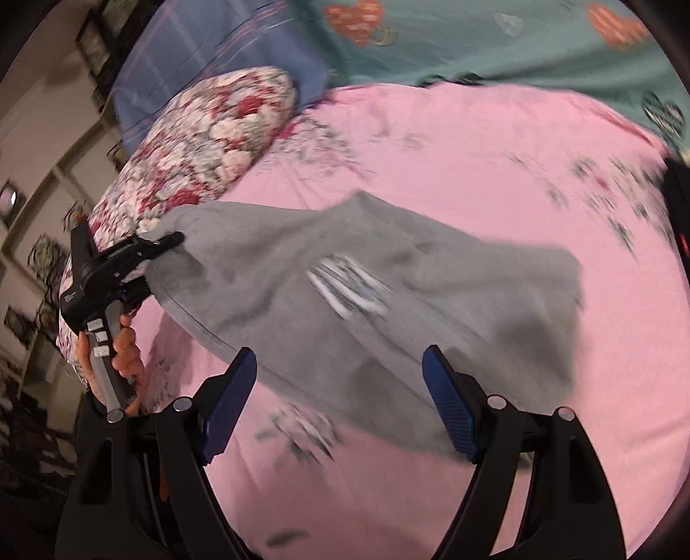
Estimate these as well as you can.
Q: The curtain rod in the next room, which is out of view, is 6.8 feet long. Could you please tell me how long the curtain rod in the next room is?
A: The curtain rod in the next room is 6.8 feet long.
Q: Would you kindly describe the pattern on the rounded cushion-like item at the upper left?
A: Dense red and white flowers
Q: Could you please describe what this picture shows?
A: A grey garment with a white print is spread on a pink floral bedsheet, while a hand-held black gripper holds it near one edge and another gripper's jaws appear in the foreground.
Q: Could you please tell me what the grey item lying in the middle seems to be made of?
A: Soft fabric
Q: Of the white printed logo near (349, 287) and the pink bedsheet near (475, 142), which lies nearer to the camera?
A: The white printed logo
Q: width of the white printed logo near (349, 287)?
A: 2 inches
